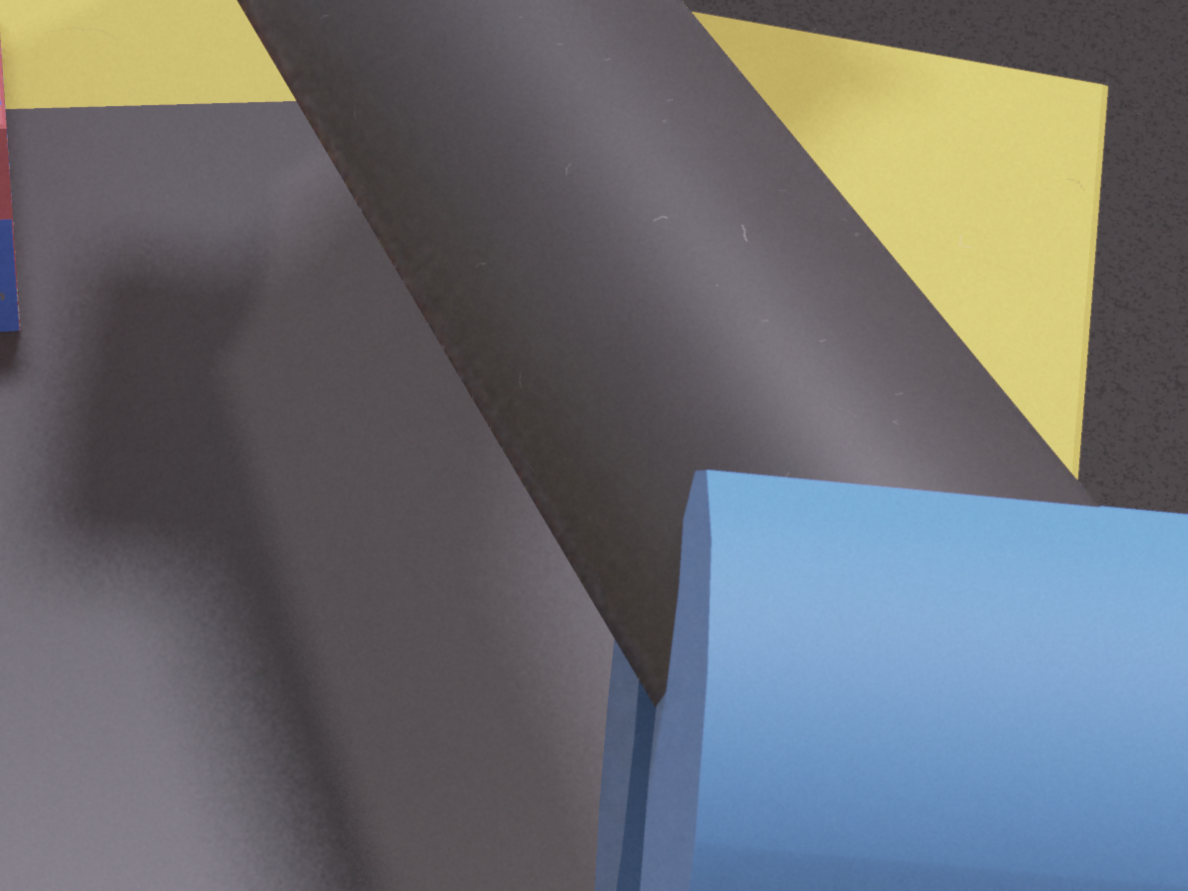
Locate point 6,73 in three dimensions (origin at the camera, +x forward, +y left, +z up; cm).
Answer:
(88.8, 16.6, 10.5)

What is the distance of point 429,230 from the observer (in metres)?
0.50

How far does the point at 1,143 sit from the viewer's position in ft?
2.53

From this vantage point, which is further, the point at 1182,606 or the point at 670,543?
the point at 670,543

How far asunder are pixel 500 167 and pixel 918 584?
13.9cm

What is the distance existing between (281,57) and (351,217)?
0.960 ft

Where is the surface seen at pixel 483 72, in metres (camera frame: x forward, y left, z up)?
(0.502, 0.018, 0.060)

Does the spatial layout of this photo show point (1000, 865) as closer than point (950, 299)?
Yes

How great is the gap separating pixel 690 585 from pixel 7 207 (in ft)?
1.40

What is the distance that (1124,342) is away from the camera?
6.816ft

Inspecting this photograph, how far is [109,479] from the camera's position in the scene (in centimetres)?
79.7

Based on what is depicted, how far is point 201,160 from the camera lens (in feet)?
2.86

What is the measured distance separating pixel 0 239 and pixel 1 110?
0.04 m

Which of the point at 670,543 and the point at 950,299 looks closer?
the point at 670,543

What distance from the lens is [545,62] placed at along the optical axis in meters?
0.50

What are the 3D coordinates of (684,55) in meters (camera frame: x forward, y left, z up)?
(0.502, -0.014, 0.062)

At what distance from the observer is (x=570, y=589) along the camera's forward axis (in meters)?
0.79

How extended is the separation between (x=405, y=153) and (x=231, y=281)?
1.120ft

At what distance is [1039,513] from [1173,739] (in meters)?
0.04

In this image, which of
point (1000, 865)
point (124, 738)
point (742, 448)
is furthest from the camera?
point (124, 738)

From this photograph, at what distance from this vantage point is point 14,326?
2.700 ft

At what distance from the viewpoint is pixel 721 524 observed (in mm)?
378

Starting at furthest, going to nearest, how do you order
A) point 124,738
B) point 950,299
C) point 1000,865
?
point 950,299 > point 124,738 > point 1000,865
